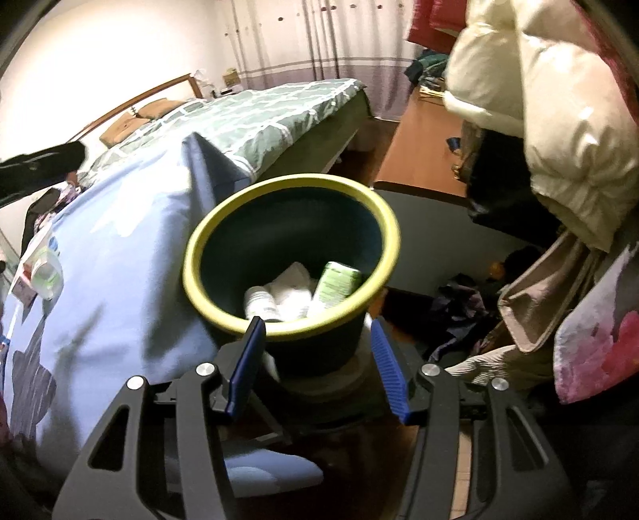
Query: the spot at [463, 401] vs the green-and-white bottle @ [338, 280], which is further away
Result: the green-and-white bottle @ [338, 280]
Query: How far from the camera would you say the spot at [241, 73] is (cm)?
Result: 247.8 centimetres
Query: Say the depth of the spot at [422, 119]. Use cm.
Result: 83.3 centimetres
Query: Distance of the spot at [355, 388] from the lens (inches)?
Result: 15.3 inches
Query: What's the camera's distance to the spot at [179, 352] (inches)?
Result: 6.4 inches
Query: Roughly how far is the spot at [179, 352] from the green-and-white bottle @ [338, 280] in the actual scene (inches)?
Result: 8.8 inches
